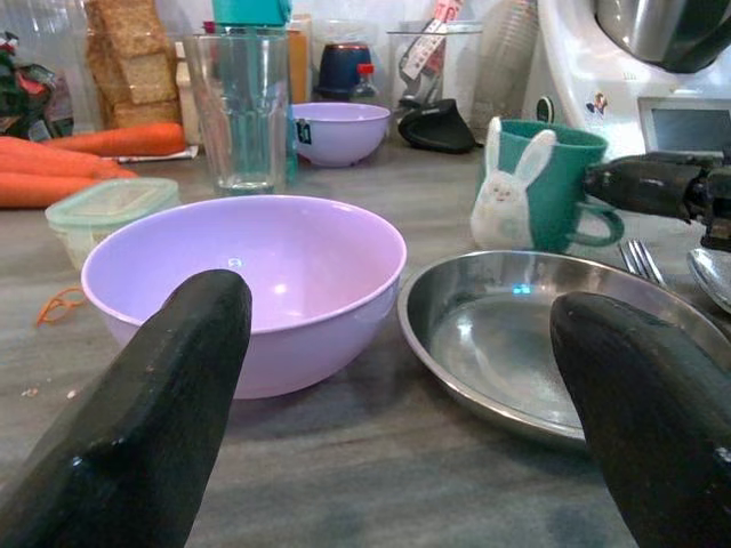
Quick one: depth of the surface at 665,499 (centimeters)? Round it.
About 7 centimeters
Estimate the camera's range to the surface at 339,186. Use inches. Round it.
About 20 inches
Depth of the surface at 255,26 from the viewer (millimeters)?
About 434 millimeters
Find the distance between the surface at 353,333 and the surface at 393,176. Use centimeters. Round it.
About 39 centimeters
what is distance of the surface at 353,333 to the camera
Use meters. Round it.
About 0.19 meters
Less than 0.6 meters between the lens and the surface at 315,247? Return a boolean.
True
